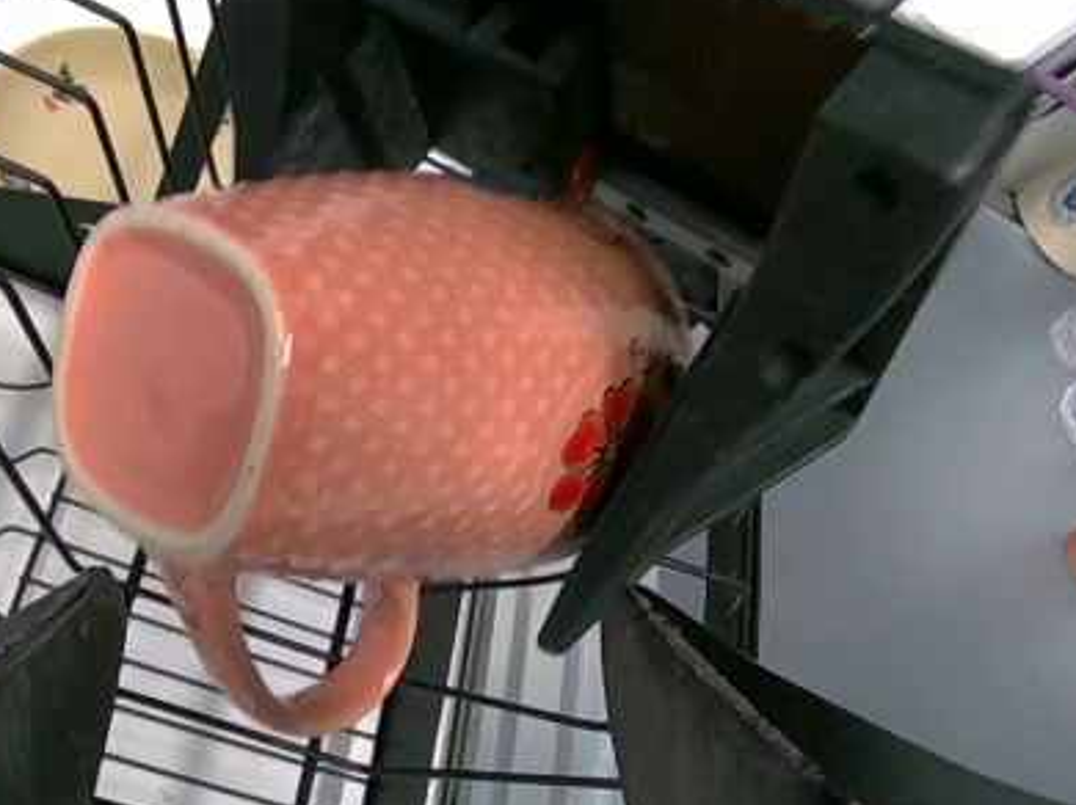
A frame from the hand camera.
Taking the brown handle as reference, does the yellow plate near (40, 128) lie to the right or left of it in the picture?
left
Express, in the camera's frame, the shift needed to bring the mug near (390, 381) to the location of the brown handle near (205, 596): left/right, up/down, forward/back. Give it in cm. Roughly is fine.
left: 3 / down: 3 / forward: 2
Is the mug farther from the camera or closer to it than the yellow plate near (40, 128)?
closer
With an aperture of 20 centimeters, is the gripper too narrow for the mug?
No.
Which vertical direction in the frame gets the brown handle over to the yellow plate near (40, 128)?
up
